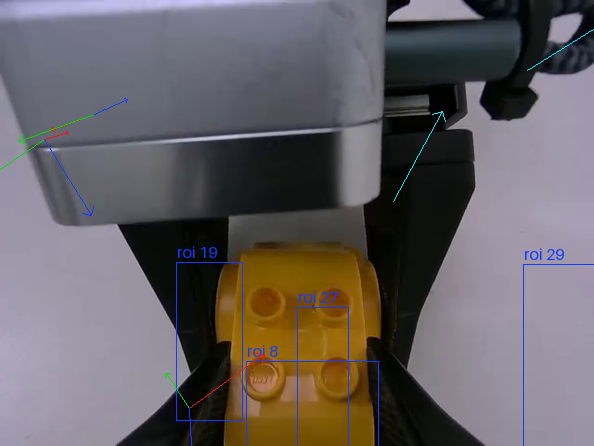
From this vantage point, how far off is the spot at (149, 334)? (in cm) 15.0
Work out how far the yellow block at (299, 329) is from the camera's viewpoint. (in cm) 8.9
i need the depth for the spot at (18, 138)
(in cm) 21.8
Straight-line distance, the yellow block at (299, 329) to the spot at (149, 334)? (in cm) 8.9
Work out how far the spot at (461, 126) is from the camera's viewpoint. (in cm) 20.6
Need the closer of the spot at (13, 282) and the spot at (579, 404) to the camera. spot at (579, 404)
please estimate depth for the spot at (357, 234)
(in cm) 17.1
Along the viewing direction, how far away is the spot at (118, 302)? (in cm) 15.8
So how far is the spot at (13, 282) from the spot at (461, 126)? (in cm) 24.2
